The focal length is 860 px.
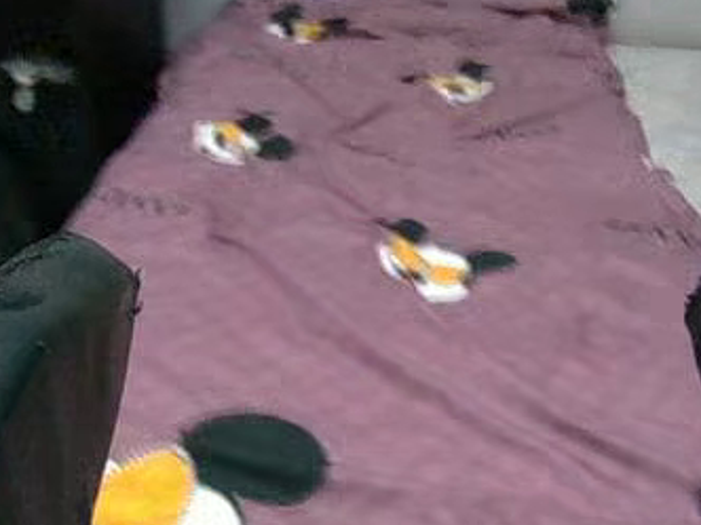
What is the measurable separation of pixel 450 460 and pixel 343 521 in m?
0.089

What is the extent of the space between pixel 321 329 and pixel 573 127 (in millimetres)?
510

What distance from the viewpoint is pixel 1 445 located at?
0.064 m

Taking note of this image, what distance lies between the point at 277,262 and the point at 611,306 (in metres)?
0.289

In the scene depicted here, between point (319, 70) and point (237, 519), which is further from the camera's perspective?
point (319, 70)

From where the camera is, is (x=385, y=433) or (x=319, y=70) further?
(x=319, y=70)

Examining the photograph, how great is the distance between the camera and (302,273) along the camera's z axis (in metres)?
0.761

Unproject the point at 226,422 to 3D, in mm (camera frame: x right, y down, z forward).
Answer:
(-85, 110, 597)

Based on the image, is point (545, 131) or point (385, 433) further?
point (545, 131)

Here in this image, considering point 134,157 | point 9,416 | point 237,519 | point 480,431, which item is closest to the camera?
point 9,416

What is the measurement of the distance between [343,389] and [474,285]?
184mm

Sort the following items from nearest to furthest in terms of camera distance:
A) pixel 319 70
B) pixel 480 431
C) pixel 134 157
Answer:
pixel 480 431 < pixel 134 157 < pixel 319 70

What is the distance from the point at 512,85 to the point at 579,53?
16.9 centimetres

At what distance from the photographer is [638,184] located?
3.037 feet

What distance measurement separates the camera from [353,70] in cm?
118.7

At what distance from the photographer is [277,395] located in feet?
2.050

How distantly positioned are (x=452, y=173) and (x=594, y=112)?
0.849ft

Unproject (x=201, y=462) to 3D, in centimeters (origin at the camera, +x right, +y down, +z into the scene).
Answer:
(-9.6, 12.9, 56.4)

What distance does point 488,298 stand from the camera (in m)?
0.744

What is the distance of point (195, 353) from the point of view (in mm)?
666

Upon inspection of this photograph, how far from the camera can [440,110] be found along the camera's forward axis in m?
1.087

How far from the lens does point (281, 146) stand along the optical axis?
3.281 ft

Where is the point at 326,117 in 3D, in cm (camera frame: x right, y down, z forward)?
(-3.0, -17.9, 106.5)
